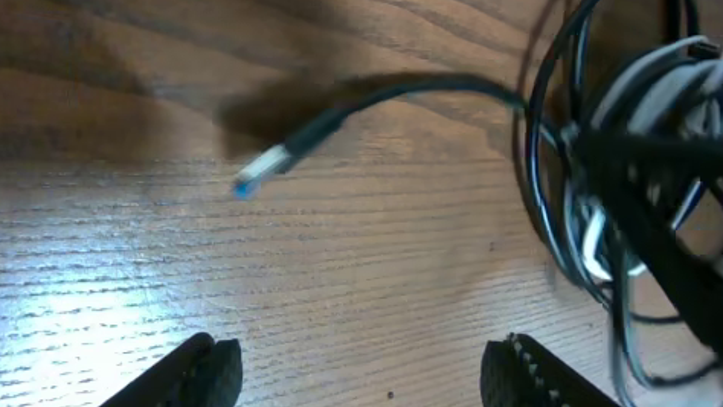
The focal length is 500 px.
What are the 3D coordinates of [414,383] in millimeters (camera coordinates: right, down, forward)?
(21, 72, 202)

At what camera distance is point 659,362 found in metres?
0.34

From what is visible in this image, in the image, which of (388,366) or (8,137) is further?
(388,366)

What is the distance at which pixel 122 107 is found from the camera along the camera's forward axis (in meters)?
0.11

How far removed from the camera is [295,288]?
15.6 cm

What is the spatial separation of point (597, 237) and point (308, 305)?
126 mm

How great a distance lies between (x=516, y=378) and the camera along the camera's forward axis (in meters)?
0.08

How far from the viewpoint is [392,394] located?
0.644ft

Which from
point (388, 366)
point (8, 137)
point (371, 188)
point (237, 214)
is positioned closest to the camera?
point (8, 137)

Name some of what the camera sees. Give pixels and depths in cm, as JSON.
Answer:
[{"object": "small plug", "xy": [264, 168], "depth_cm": 13.8}]

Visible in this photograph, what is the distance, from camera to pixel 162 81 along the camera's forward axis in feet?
0.39

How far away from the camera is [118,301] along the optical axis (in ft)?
0.42

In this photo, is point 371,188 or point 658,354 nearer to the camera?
point 371,188

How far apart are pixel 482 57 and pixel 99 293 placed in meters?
0.14

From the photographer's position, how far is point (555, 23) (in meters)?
0.19

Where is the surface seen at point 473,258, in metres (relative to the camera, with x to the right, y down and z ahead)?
(0.045, 0.022, 0.199)

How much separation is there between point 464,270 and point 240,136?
0.11 meters

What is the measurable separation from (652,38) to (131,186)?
22.9 centimetres
